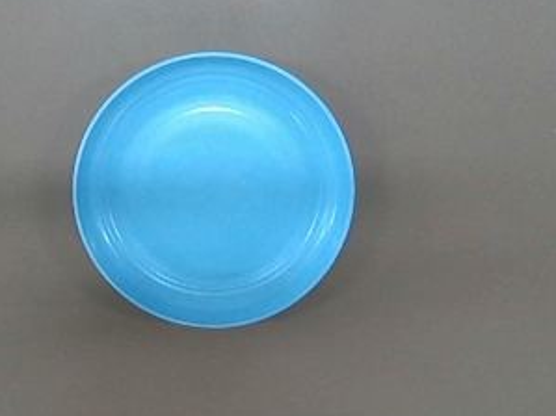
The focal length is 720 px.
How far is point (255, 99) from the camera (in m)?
0.513
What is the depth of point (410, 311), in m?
0.549
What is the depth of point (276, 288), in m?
0.527
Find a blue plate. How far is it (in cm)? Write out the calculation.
Location: (214, 169)
Endpoints: (75, 189), (354, 189)
Size in the image = 354 - 75 = 279 px
Actual size ~ 19.6 cm
Distance = focal length * actual size / size in the image = 720 * 19.6 / 279 = 50.6 cm
